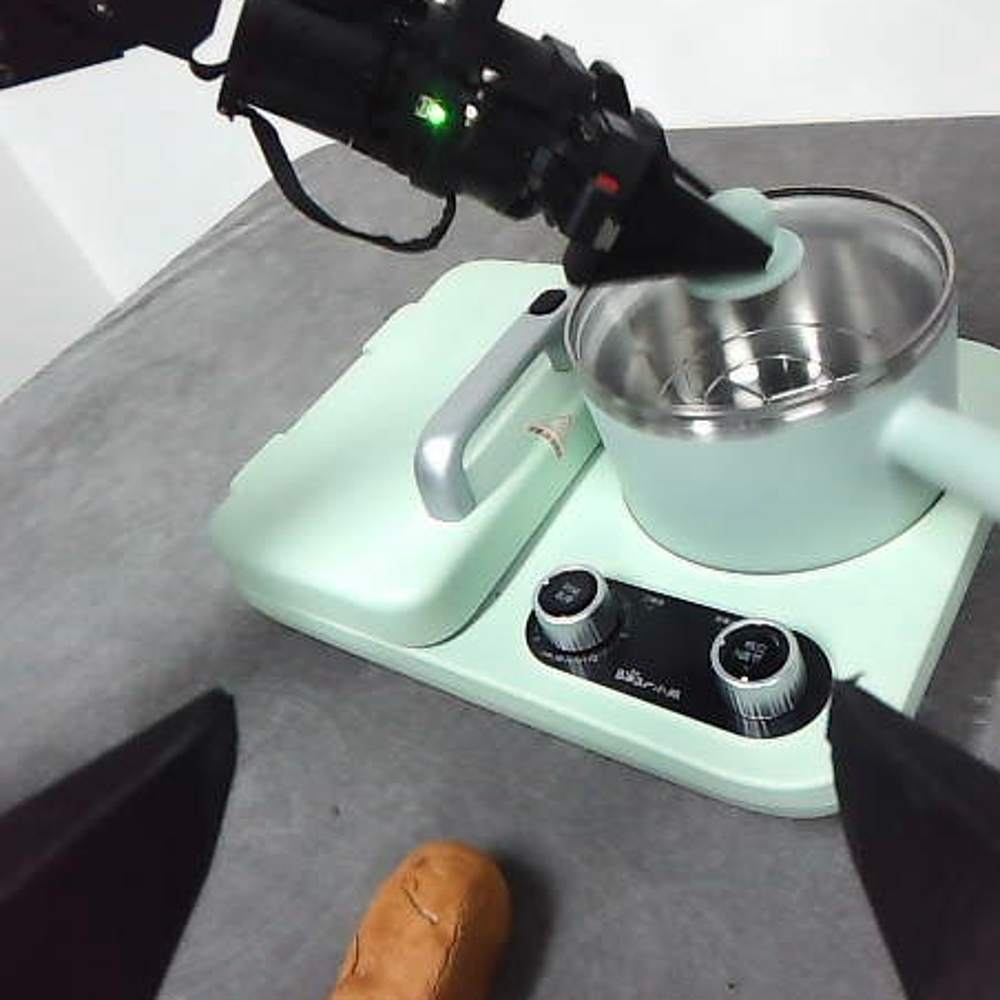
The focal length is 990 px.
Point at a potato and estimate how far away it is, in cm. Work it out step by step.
Location: (425, 939)
Endpoints: (362, 918), (499, 959)
Span in pixels = sqrt((499 - 362)^2 + (959 - 918)^2) = 143 px
Physical span ≈ 5.5 cm
Distance from the camera = focal length * physical span / span in pixels = 990 * 5.5 / 143 = 38.1 cm
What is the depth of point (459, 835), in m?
0.445
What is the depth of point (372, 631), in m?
0.464
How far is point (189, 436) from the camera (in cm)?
76.5
